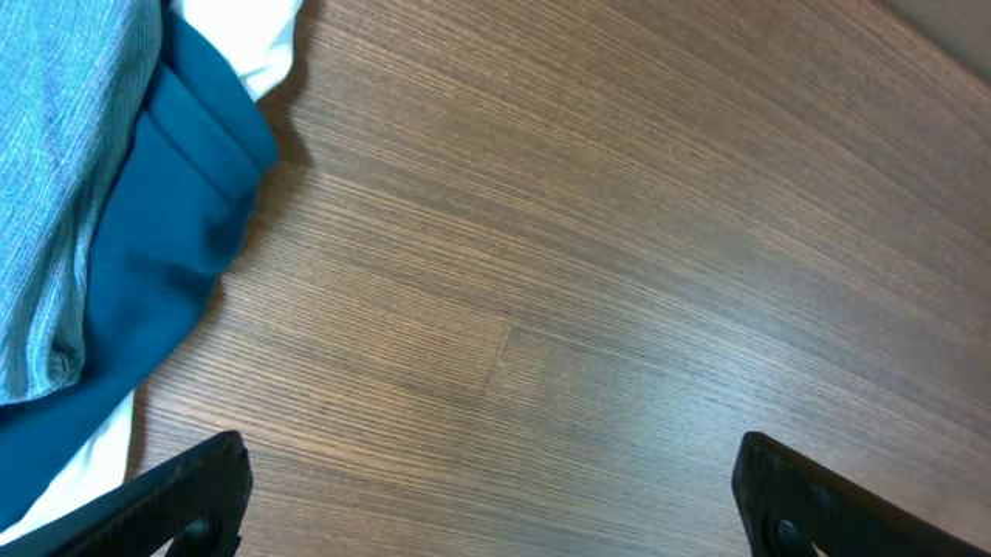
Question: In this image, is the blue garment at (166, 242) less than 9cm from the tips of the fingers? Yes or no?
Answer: no

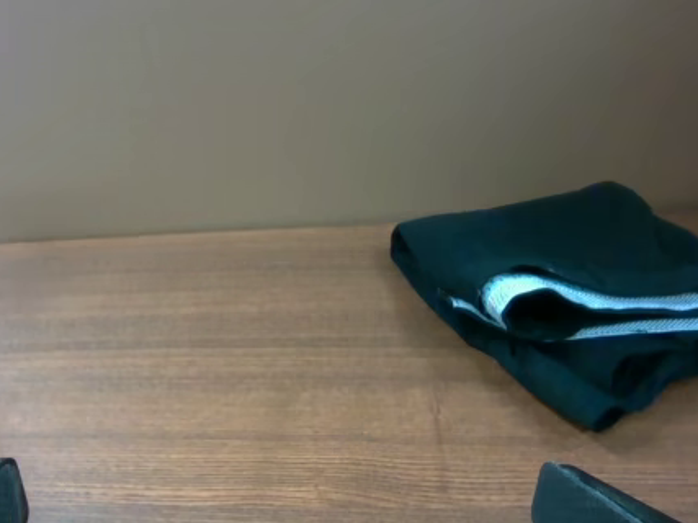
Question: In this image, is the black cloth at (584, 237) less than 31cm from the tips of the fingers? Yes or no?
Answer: no

